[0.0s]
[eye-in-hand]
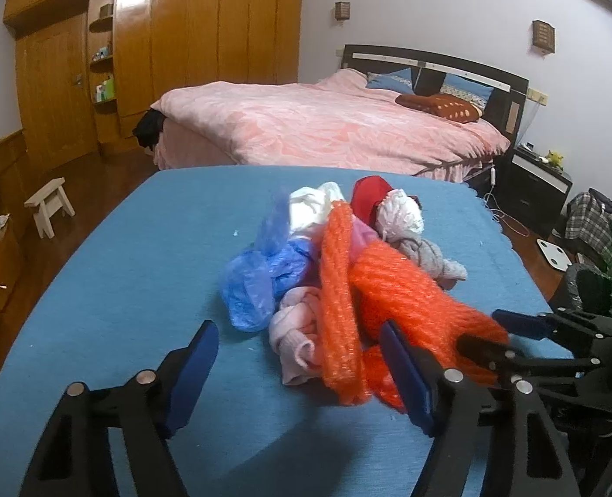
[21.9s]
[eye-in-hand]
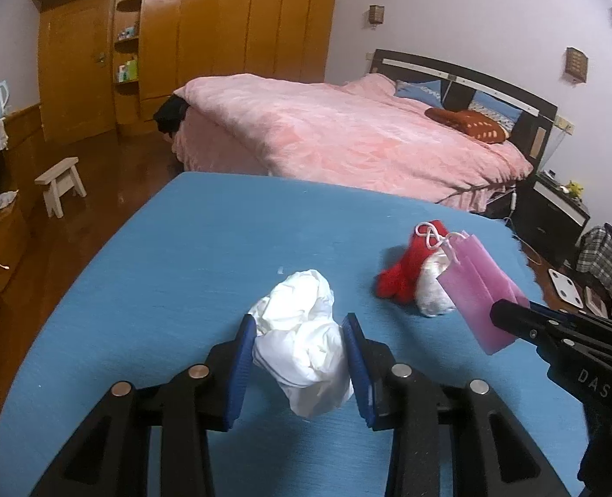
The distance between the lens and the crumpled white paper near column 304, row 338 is 107 mm.
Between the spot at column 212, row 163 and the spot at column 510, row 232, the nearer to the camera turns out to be the spot at column 510, row 232.
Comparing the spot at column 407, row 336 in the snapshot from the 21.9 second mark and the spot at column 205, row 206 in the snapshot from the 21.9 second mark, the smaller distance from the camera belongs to the spot at column 407, row 336 in the snapshot from the 21.9 second mark.
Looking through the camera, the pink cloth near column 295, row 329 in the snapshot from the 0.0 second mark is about 153 mm away.
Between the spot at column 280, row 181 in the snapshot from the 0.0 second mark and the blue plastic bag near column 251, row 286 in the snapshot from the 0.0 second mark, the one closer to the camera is the blue plastic bag near column 251, row 286 in the snapshot from the 0.0 second mark.
